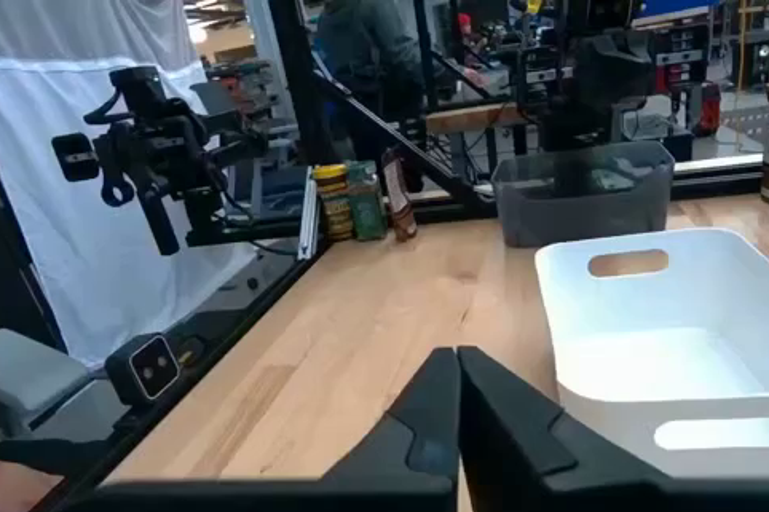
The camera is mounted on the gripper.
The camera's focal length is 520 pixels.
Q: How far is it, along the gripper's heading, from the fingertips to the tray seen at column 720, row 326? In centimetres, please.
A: Around 25.3 cm
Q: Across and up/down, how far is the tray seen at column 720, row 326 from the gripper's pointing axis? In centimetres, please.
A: Right 23.0 cm / down 10.9 cm
